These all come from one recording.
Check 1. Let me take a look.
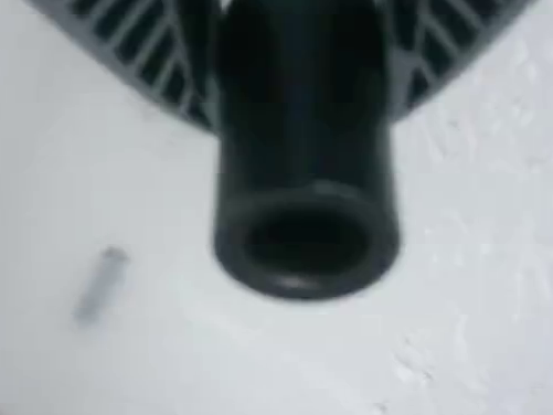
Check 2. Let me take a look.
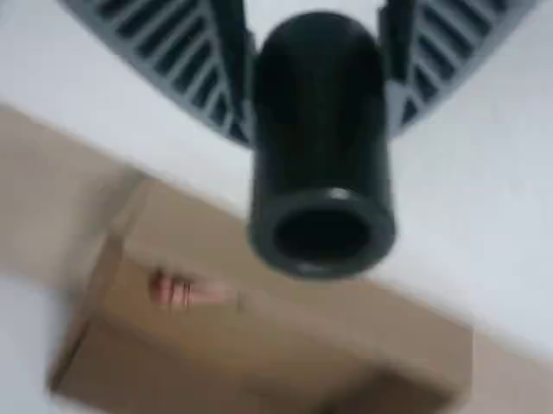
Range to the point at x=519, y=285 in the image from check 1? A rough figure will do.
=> 12 inches
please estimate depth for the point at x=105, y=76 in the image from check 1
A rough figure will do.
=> 11 inches
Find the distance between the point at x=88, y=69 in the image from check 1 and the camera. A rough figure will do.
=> 11 inches
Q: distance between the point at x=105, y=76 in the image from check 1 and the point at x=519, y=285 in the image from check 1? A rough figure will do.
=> 11 inches
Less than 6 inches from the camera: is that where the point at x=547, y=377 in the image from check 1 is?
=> no
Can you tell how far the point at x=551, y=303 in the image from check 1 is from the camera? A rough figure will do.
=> 12 inches
